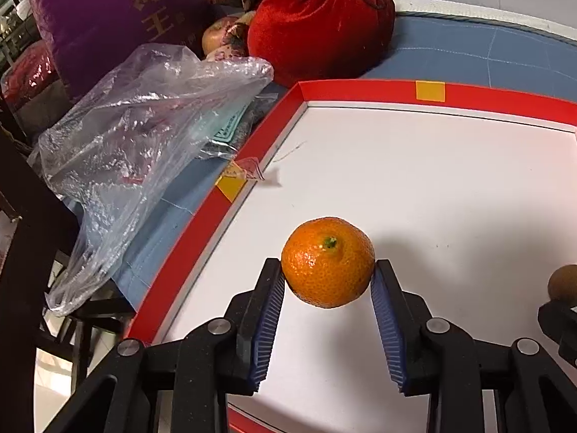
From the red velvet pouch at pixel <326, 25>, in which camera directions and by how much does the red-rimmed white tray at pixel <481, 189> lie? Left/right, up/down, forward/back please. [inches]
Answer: right: 4.0 inches, then down: 6.3 inches, then back: 3.3 inches
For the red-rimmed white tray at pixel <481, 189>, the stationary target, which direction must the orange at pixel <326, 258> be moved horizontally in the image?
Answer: right
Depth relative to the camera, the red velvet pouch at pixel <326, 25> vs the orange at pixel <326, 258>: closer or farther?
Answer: farther
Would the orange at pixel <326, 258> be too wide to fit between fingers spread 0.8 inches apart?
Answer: yes
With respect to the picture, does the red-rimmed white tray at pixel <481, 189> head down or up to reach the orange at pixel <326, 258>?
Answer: down
